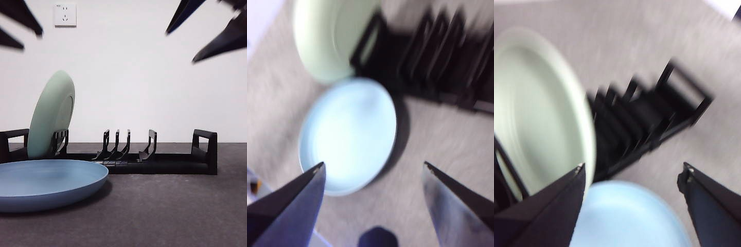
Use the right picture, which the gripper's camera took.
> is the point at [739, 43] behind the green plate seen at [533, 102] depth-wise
yes
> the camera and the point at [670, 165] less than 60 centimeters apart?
yes
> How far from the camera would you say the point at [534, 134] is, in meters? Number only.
0.294
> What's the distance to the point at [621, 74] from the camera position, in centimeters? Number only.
54.5
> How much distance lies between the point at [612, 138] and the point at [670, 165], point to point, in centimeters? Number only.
13.3
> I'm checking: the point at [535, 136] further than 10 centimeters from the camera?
yes
